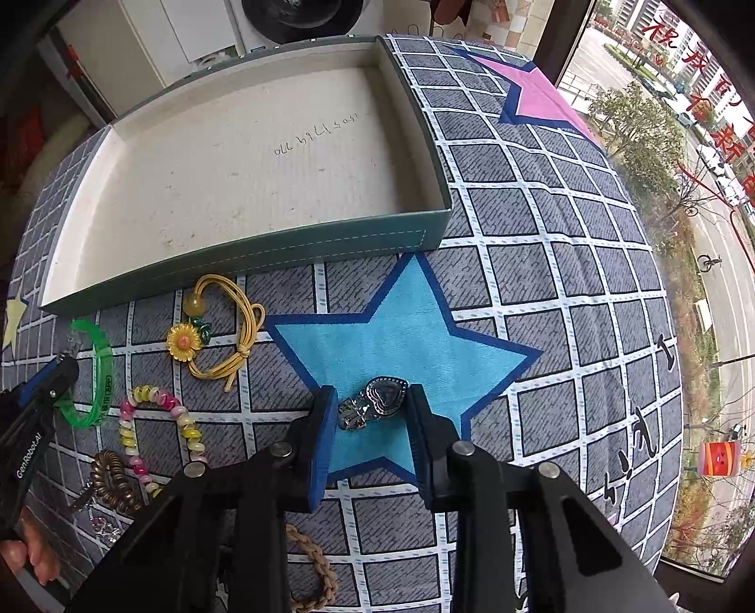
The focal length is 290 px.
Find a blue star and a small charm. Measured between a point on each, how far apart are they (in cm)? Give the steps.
Blue star: pixel (405, 335), depth ≈ 14.6 cm
Small charm: pixel (381, 399), depth ≈ 13.5 cm
Gap across the image ≈ 3.2 cm
Depth gap = 14.6 − 13.5 = 1.1 cm
Distance = √(gap across the image² + depth gap²) = √(3.2² + 1.1²) = 3.4 cm
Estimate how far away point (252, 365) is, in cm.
14.3
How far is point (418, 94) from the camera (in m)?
0.19
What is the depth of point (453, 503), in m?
0.07
